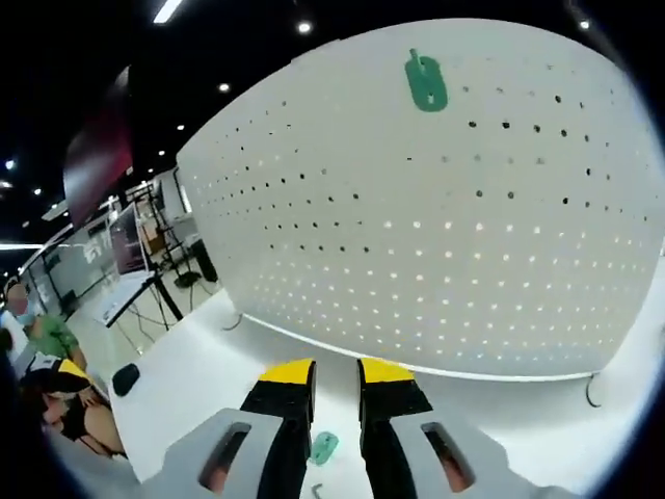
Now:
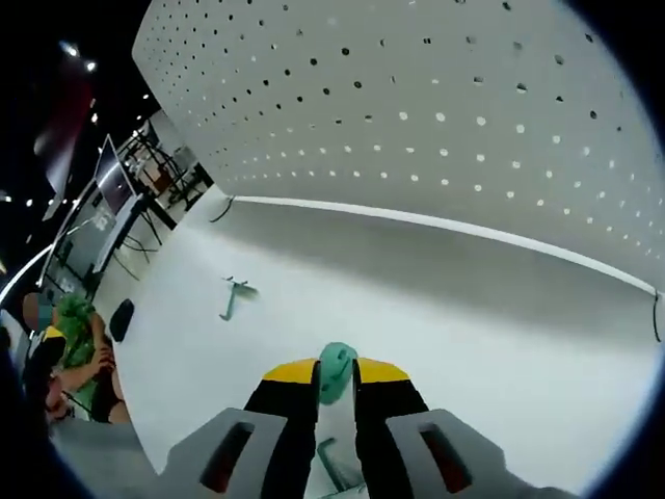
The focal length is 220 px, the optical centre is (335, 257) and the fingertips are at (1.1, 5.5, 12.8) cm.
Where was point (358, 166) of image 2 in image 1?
[360, 318]
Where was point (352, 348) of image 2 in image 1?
[336, 437]
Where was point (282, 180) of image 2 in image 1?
[289, 314]
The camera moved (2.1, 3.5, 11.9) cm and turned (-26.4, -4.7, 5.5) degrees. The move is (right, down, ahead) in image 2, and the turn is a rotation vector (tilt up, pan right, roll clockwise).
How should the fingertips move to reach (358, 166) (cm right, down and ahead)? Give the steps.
Match in image 1: (360, 318)
Lens distortion: too large to triangulate
Depth by eye ≈ 17.4 cm
Right of the camera ≈ 2.0 cm
Down from the camera ≈ -7.6 cm
Offset = (right, down, depth) - fingertips = (2.0, -7.6, 17.4) - (1.1, 5.5, 12.8) = (0.9, -13.1, 4.6) cm
Between the fingers? no
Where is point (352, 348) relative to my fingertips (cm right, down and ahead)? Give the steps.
Match in image 1: (336, 437)
Lens distortion: too large to triangulate
Depth by eye ≈ 14.5 cm
Right of the camera ≈ 1.2 cm
Down from the camera ≈ 6.4 cm
Offset = (right, down, depth) - fingertips = (1.2, 6.4, 14.5) - (1.1, 5.5, 12.8) = (0.1, 0.9, 1.7) cm
Between the fingers? no
